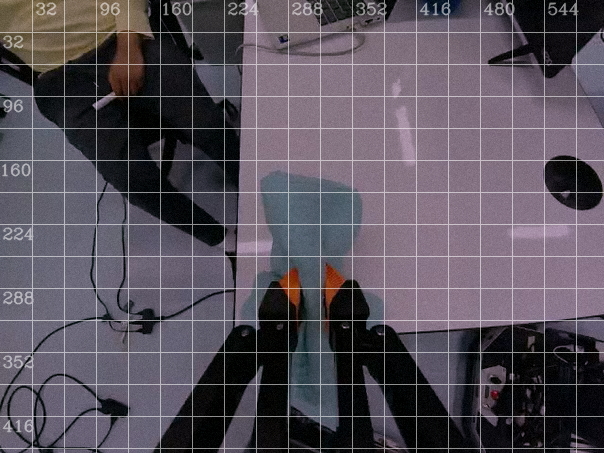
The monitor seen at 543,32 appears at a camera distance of 32.3cm.
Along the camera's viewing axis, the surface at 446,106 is 36.7cm out.
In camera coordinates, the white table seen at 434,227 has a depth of 30.7cm.
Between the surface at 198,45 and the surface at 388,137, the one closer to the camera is the surface at 388,137.
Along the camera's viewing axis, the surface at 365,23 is 42.5cm out.
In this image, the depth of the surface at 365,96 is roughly 38.1cm.
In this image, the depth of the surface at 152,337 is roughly 105.3cm.
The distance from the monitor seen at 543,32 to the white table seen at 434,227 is 35.7cm.
